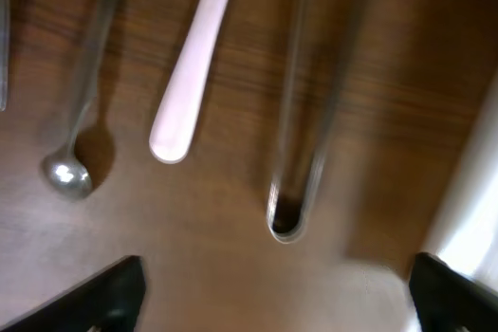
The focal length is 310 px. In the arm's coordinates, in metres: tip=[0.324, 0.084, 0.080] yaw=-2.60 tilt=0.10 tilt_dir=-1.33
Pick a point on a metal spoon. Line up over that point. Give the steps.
Metal spoon: at (64, 171)
Going straight down, the gripper lands at: (273, 161)
Offset right in the image: about -0.123 m
Offset up in the image: about -0.004 m
Image right, in the arm's axes = (cos(yaw), sin(yaw)) = (cos(-2.60), sin(-2.60)) = (-0.857, -0.516)
Image up, in the arm's axes = (-sin(yaw), cos(yaw)) = (0.516, -0.857)
Move = offset right * image right + offset up * image up = -0.123 * (-0.857, -0.516) + (-0.004) * (0.516, -0.857) = (0.103, 0.067) m
Goal = tip + move = (0.324, 0.084) + (0.103, 0.067) = (0.427, 0.151) m
Distance to move = sqrt(0.103^2 + 0.067^2) = 0.123 m
Lined up to begin with (within 0.02 m)? 0.123 >= 0.02, so no
